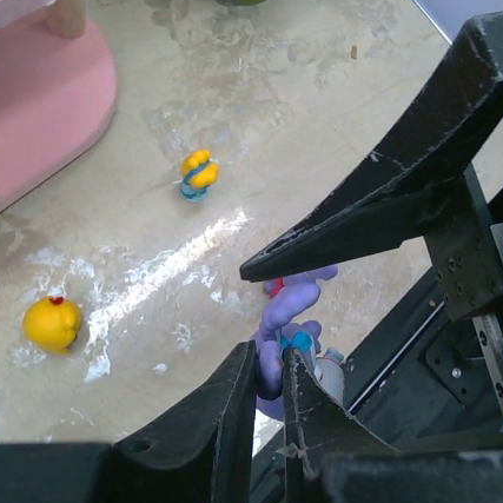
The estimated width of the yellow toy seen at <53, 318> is 1.4 inches.
